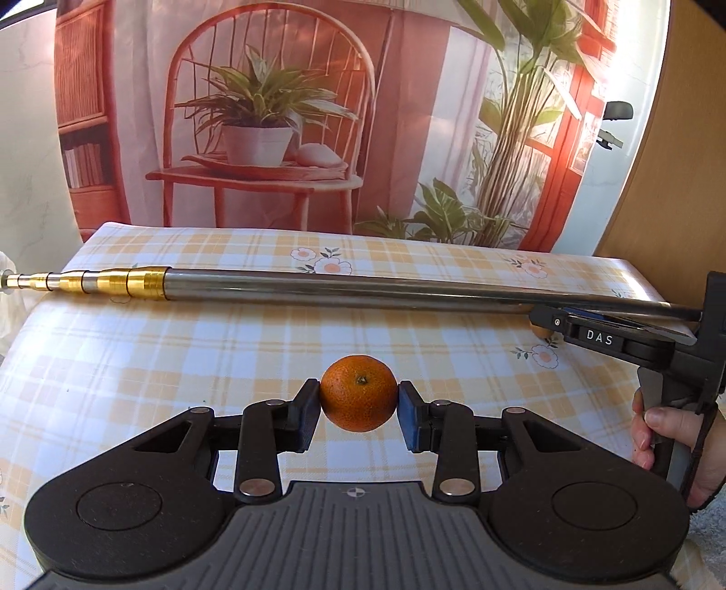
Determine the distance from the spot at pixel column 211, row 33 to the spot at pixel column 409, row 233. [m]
Approximately 0.596 metres.
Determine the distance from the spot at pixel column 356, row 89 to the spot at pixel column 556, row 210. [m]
Approximately 0.520 metres.
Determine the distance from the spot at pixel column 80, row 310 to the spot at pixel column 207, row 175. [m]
Approximately 0.468 metres.
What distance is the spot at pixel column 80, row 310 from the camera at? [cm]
It's 24.6 centimetres away.
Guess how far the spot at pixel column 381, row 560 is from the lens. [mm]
Depth: 42 millimetres.
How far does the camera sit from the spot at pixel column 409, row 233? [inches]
Roughly 29.2 inches from the viewpoint.
